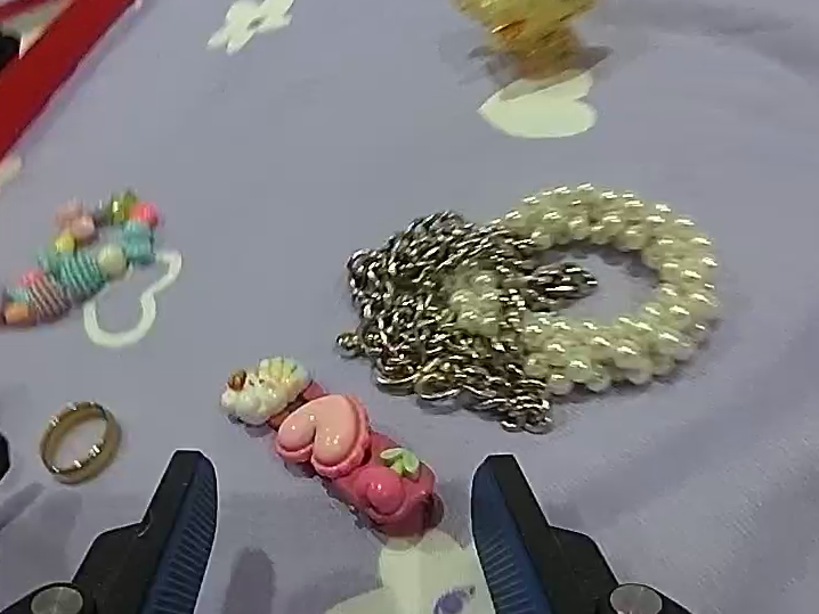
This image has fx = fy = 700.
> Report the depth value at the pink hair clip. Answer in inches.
5.3
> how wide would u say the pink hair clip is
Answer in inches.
0.7
